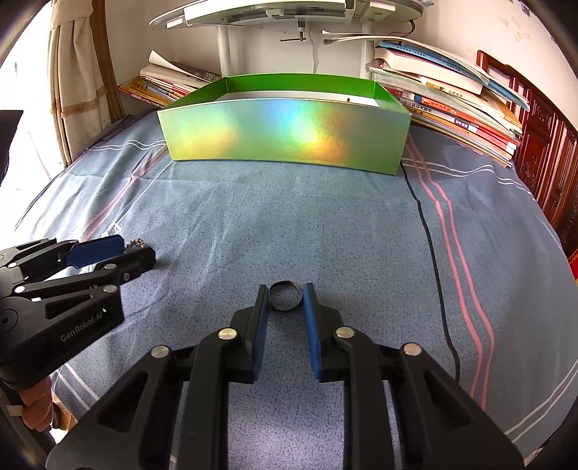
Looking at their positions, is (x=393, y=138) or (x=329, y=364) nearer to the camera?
(x=329, y=364)

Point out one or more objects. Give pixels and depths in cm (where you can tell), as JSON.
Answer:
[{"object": "fringed curtain", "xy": [76, 90]}, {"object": "blue striped sheet", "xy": [361, 224], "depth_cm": 16.9}, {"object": "white desk", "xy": [289, 14]}]

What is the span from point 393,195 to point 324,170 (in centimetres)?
7.4

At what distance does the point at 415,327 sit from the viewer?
11.1 centimetres

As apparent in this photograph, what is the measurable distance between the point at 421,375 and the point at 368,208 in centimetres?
15.1

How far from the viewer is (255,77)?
0.32 metres

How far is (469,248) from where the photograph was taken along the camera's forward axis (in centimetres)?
14.6

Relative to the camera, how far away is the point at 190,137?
8.73 inches

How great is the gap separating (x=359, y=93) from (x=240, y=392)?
0.42 metres

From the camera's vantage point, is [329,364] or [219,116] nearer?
[329,364]

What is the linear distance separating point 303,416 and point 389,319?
74mm

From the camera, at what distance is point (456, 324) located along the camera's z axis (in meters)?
0.11

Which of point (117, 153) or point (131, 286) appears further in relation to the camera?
point (117, 153)

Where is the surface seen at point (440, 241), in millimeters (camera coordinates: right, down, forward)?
(128, 5, 152)

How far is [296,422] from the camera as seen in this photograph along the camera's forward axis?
8.1 cm

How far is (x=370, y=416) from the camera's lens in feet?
0.12

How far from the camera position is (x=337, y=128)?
0.19 metres

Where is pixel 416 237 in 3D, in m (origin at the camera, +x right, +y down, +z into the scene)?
(0.105, 0.002, 0.157)
